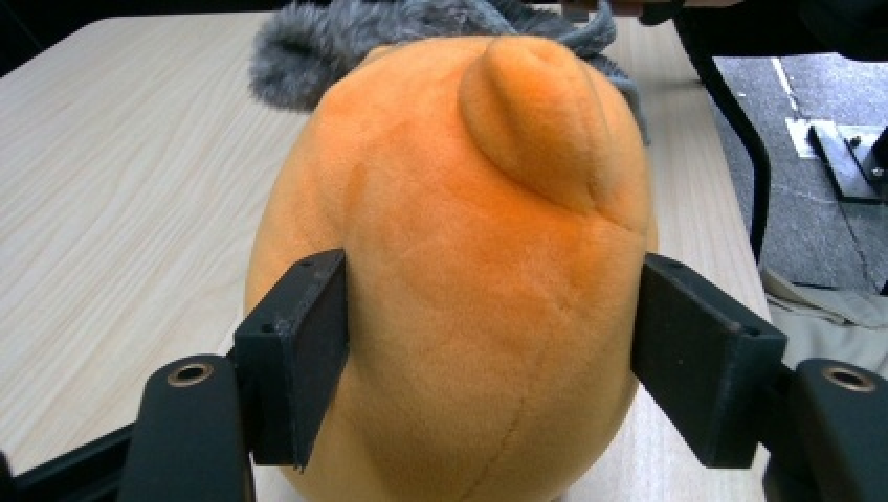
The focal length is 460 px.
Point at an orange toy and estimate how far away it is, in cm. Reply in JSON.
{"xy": [451, 283], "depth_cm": 8.0}
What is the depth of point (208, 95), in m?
0.35
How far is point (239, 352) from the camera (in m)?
0.06
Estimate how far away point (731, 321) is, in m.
0.07
